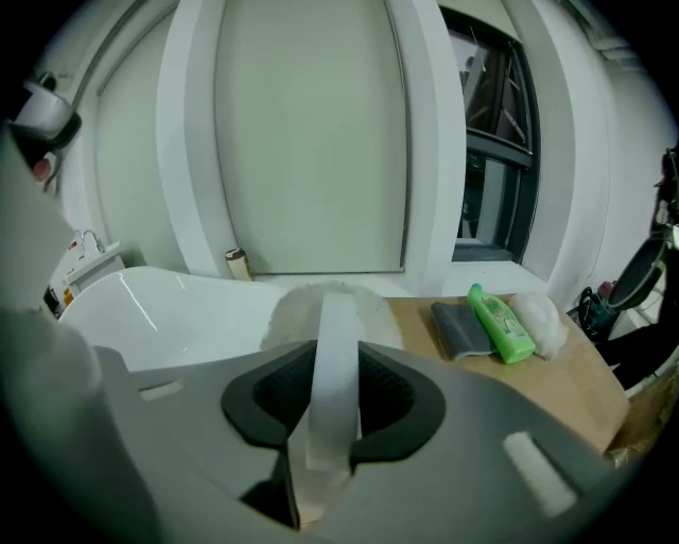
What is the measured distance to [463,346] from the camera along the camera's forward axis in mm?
228

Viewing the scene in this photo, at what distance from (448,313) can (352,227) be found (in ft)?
1.56

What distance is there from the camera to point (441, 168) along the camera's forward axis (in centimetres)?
35.5

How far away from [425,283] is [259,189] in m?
0.76

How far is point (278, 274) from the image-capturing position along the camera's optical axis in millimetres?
786

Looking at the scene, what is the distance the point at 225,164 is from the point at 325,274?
690 mm

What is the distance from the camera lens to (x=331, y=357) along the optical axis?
0.08 meters

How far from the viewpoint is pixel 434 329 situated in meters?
0.30

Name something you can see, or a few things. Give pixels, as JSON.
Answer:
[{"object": "tub", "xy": [158, 307]}]

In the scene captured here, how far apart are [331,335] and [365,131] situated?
2.186ft

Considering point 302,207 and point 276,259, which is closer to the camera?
point 302,207

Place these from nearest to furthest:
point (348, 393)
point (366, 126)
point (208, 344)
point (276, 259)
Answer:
point (348, 393), point (208, 344), point (366, 126), point (276, 259)

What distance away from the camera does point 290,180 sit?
574 mm

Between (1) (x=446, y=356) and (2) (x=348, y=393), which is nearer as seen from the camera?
(2) (x=348, y=393)

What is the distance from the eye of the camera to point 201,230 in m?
0.52

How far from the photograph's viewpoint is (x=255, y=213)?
64.6cm

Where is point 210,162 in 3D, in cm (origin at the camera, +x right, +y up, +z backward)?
(-55.0, 45.8, -50.3)

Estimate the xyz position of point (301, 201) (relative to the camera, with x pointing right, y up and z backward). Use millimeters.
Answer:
(-148, 271, -611)
